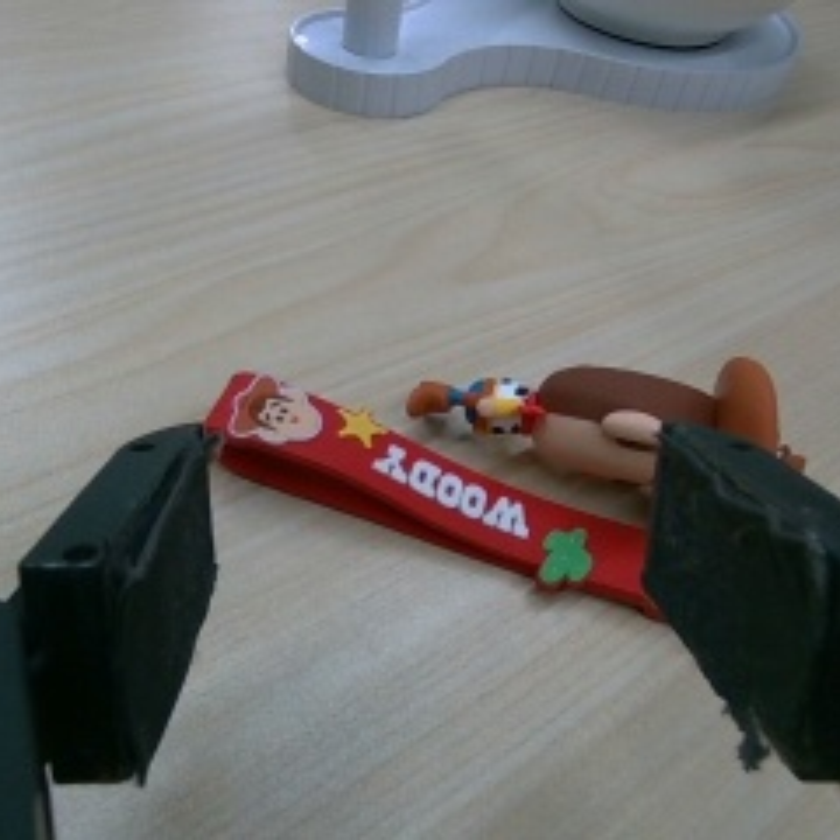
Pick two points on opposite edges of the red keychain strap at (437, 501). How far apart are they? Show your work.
Physical span: about 1.7 cm
Edge pixels: (423, 541), (452, 462)
Span in pixels = sqrt((452 - 423)^2 + (541 - 462)^2) = 84 px
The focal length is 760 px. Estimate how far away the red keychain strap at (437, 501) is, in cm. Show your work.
Depth = focal length * physical span / span in pixels = 760 * 1.7 / 84 = 15.4 cm
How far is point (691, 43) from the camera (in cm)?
30.3
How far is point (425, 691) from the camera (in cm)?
12.9
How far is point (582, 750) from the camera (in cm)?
12.5
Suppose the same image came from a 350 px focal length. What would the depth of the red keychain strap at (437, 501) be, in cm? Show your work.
Depth = focal length * physical span / span in pixels = 350 * 1.7 / 84 = 7.1 cm
